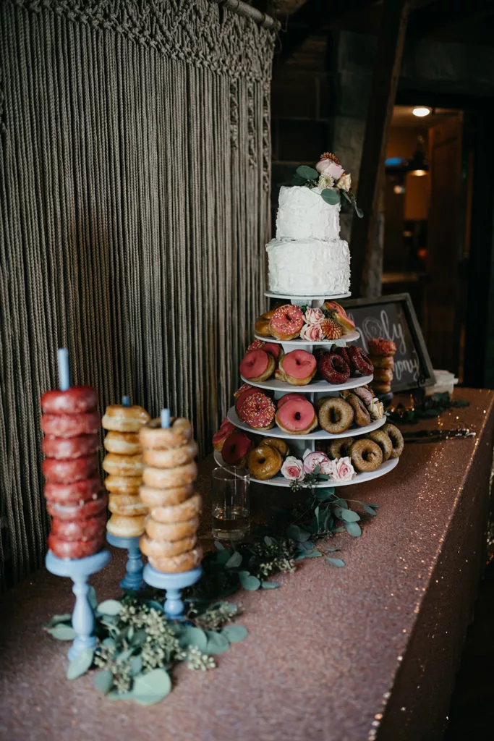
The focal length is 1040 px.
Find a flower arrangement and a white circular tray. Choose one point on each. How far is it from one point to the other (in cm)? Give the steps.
Flower arrangement: pixel (328, 181), depth ≈ 225.7 cm
White circular tray: pixel (322, 483), depth ≈ 218.0 cm
Offset across the image ≈ 64.6 cm
Depth offset = 225.7 - 218.0 = 7.7 cm
Straight-line distance = √(offset across the image² + depth offset²) = √(64.6² + 7.7²) = 65.1 cm
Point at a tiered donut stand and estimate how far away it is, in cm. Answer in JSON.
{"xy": [311, 394], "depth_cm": 232.1}
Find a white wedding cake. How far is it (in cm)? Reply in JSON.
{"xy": [310, 236], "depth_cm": 226.3}
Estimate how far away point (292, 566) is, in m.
1.97
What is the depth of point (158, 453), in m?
1.69
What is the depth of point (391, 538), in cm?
208.7
